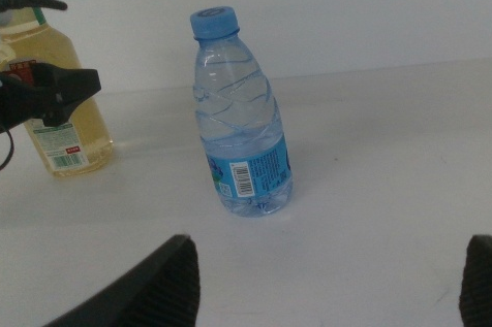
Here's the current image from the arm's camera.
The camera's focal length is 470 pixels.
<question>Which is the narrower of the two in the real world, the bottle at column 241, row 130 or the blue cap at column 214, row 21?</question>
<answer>The blue cap.</answer>
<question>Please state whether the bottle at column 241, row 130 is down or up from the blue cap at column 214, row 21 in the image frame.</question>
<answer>Down.</answer>
